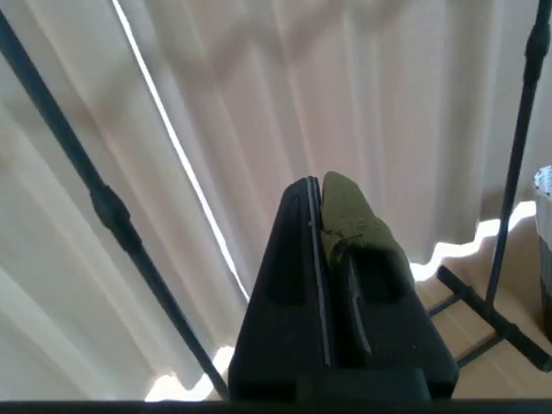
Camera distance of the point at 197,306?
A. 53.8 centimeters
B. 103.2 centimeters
B
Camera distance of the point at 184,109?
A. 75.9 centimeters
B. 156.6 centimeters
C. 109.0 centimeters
A
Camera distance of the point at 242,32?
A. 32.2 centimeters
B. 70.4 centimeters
B
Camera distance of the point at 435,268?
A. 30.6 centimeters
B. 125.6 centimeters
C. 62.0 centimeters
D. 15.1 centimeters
B
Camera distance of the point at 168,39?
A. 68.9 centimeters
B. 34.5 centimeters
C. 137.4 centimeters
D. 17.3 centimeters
A
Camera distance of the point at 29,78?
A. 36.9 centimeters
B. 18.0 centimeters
A
